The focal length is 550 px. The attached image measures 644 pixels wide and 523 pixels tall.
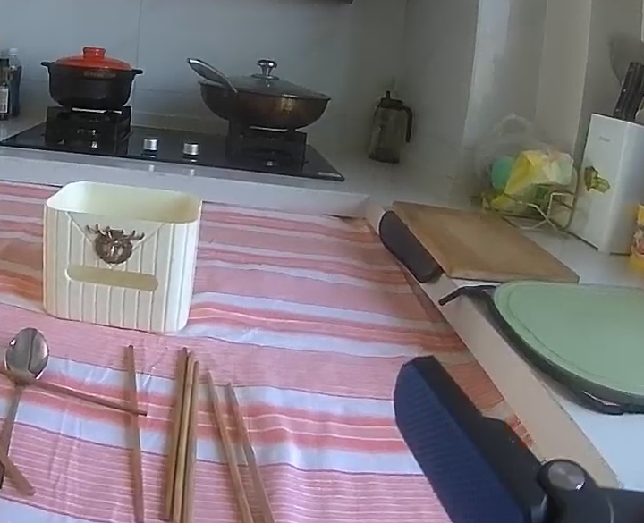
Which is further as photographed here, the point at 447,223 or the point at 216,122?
the point at 216,122

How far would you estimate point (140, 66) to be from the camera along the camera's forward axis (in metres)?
1.433

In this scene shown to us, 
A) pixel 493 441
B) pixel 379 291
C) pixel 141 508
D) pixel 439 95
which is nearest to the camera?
pixel 493 441

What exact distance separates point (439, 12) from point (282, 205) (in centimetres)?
68.6

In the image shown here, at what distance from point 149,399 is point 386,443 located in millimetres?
211

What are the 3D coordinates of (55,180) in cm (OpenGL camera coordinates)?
(-50.3, 15.1, -95.0)

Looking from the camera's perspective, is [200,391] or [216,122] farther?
[216,122]

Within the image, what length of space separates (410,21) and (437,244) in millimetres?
964

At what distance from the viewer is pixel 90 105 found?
116.1 cm

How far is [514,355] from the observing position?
52.7 centimetres

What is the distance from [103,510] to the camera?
322mm

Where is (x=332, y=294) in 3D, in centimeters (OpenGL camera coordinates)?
(1.5, -4.4, -74.3)

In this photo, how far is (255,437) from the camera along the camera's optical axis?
0.440 meters

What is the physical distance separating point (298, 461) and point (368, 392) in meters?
0.133

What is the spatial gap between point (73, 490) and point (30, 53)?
143.4cm

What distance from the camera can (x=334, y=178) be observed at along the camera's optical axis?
1177mm

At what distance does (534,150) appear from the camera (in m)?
1.014

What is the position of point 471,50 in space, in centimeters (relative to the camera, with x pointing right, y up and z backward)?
(35.4, 44.4, -112.9)

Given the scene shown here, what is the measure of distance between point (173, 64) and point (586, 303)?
1261 mm

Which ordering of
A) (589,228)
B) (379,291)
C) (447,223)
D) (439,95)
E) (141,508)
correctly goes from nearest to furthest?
(141,508) < (379,291) < (447,223) < (589,228) < (439,95)

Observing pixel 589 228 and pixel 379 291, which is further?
pixel 589 228

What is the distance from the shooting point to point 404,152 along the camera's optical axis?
1505 mm

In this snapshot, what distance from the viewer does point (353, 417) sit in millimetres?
494
